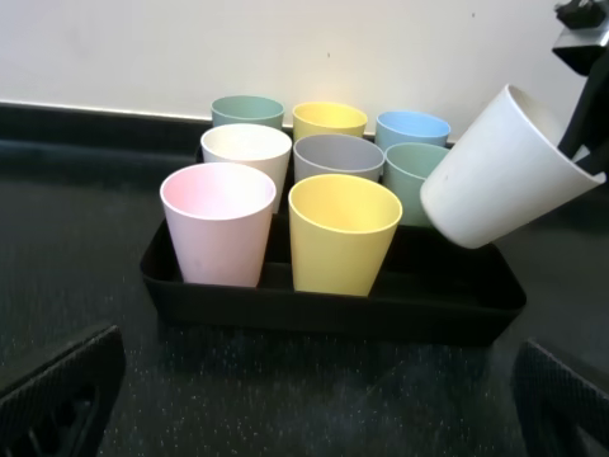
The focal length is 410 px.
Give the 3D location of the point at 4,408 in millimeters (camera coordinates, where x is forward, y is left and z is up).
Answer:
(62, 46, -28)

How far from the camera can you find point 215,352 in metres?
0.271

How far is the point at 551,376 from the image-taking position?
3.28 inches

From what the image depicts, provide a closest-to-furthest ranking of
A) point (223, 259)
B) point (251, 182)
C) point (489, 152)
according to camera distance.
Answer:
point (489, 152) < point (223, 259) < point (251, 182)

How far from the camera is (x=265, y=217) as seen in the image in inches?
10.71

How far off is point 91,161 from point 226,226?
32.2cm

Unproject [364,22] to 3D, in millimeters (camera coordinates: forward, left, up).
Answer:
(430, -63, 216)

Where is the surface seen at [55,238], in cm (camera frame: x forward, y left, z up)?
(36.0, 22.2, -0.9)

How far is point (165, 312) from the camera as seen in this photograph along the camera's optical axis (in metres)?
0.282

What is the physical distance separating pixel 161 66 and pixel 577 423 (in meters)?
0.502

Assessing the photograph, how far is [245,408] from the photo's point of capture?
0.238 meters

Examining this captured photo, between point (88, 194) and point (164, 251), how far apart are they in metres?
0.180

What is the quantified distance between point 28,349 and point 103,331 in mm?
224

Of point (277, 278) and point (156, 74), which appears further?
point (156, 74)

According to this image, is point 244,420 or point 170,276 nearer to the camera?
point 244,420

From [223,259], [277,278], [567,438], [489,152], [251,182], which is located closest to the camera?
[567,438]

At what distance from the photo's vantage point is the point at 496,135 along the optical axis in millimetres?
226

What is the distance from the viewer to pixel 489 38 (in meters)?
0.432

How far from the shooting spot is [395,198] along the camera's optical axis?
288mm

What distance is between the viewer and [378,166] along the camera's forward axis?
33.8 centimetres

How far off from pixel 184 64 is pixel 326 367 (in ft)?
1.229

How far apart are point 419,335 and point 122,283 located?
0.227m

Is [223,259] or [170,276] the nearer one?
[223,259]
